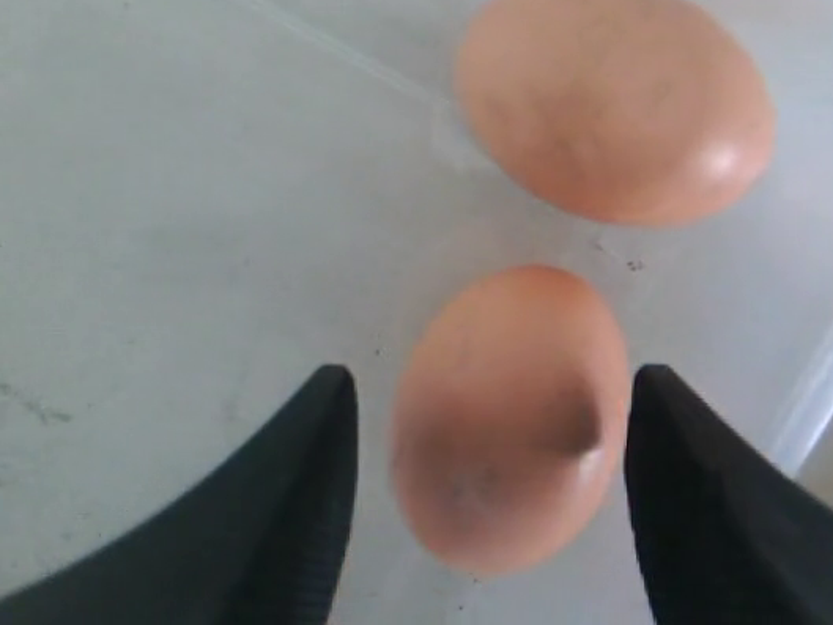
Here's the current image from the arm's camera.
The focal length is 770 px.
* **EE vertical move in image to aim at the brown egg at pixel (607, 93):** Up.
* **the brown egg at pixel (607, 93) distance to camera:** 11.6 cm.
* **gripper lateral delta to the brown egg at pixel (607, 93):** Right 1.6 cm.
